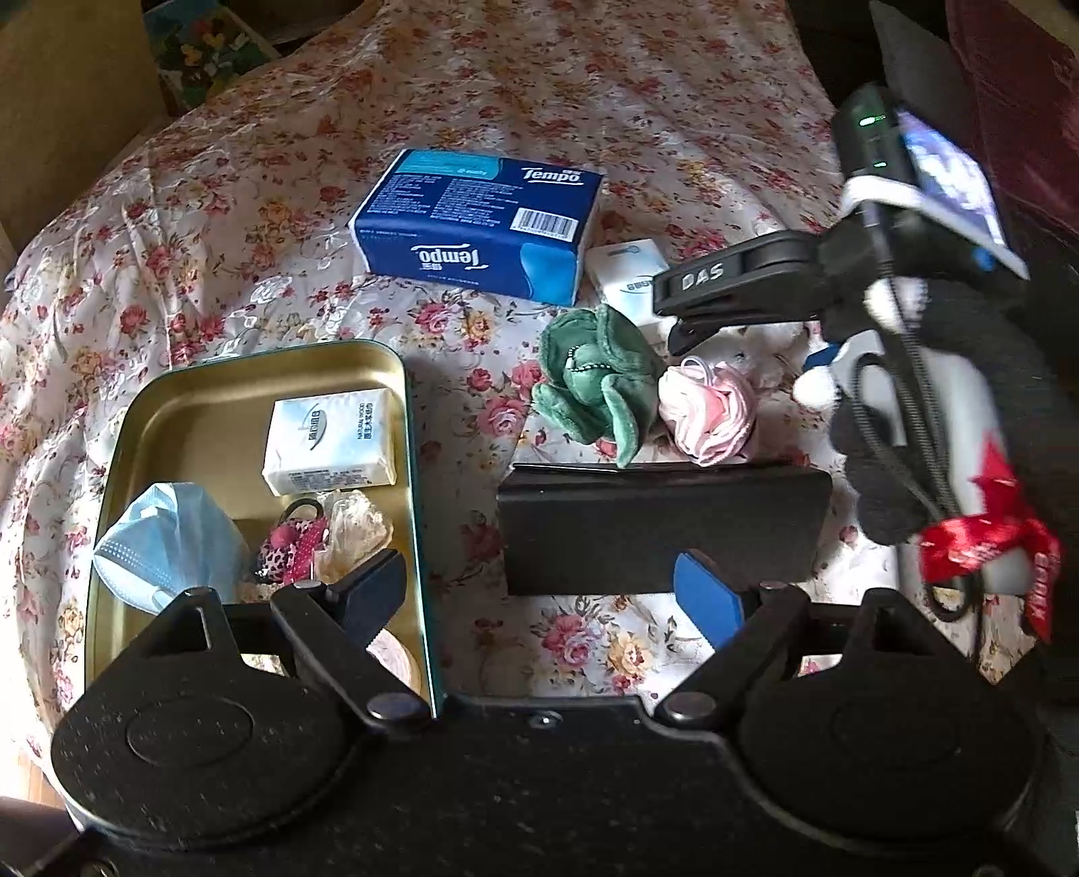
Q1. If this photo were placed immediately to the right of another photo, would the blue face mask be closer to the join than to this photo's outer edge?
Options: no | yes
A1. yes

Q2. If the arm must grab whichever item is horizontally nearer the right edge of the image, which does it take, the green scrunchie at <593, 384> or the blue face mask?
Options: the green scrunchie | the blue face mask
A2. the green scrunchie

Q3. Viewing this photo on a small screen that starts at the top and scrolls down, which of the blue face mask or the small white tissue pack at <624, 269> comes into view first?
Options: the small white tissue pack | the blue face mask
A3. the small white tissue pack

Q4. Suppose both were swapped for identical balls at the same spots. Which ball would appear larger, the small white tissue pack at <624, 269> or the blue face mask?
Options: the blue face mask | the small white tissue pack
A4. the blue face mask

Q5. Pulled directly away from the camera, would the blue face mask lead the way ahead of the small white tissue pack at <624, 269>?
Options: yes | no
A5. no

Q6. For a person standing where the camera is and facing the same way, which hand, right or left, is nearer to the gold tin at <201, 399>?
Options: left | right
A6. left

